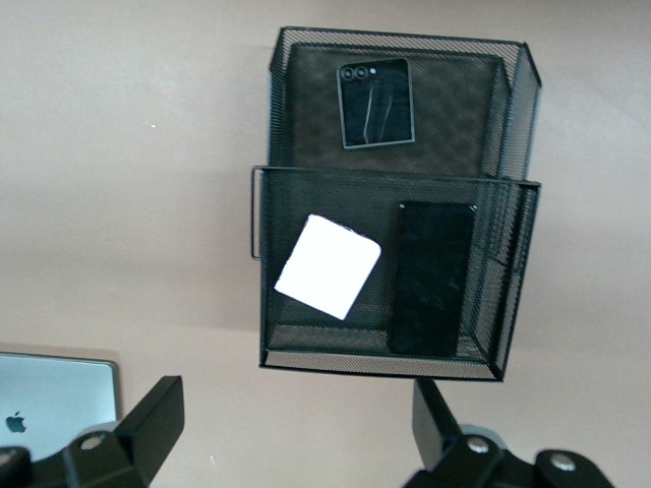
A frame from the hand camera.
Query: So how far is the spot at column 526, row 133 from the spot at column 167, row 161? Answer in millimetres. Just the number.
Result: 410
Query: Is the spot at column 269, row 419 set back farther from the camera than the spot at column 291, row 315? Return a boolean.
Result: true
Query: Estimate the distance from the camera to the spot at column 192, row 332. Answer in millimetres. Just the number.
Result: 555
Query: ok so the spot at column 100, row 211 and the spot at column 526, row 133, which one is further away from the camera in this shot
Result: spot at column 100, row 211
Query: please estimate depth for the spot at column 167, row 161
Answer in millimetres. Just the number.
Result: 496
Query: From the camera, how far is the spot at column 552, row 235? Answer in millimetres. Just the number.
Result: 508
